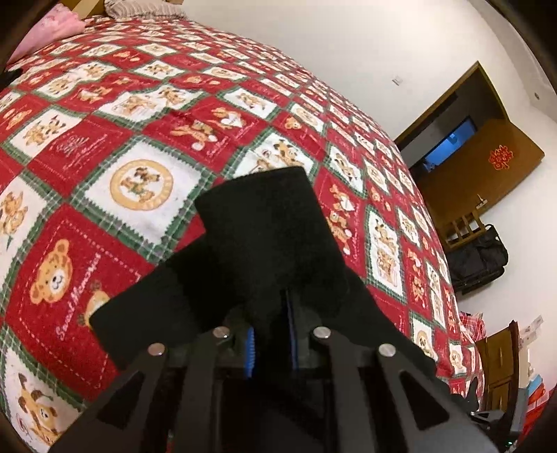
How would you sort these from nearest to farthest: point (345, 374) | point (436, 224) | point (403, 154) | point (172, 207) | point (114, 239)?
point (345, 374), point (114, 239), point (172, 207), point (436, 224), point (403, 154)

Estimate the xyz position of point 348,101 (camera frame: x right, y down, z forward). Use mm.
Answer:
(435, -772, 977)

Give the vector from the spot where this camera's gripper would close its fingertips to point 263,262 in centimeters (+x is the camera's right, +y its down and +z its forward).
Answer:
(-0.5, -2.1, -1.0)

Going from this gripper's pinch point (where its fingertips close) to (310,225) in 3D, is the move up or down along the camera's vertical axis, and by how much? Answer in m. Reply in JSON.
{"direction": "up", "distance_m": 0.042}

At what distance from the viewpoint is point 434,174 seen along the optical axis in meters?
2.096

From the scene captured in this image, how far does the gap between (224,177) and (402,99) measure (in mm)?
2323

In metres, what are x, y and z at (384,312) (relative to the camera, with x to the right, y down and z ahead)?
(0.132, 0.088, 0.214)

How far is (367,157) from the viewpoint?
1.516 ft

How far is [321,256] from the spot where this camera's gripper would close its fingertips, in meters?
0.041

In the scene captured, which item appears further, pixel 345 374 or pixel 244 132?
pixel 244 132

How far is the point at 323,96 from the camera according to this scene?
63.6 cm

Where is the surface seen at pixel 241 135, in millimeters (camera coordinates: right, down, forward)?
(-37, -123, 235)

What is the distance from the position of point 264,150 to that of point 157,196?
5.81 inches

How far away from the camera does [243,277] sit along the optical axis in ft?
0.378

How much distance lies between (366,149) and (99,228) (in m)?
0.613

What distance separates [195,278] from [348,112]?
83.5 centimetres

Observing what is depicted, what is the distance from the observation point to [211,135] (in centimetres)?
20.9

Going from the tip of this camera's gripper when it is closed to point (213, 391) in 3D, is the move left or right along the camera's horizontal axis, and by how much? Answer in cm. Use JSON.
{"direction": "left", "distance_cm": 1.7}

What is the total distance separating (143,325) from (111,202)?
8.7 centimetres

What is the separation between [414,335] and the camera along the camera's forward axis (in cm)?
22.4

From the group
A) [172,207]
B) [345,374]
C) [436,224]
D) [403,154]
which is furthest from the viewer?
[403,154]

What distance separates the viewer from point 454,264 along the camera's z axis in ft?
4.532

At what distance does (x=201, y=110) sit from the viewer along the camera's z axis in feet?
0.741

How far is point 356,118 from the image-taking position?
691 mm

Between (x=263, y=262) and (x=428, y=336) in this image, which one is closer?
(x=263, y=262)

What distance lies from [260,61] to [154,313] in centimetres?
79.4
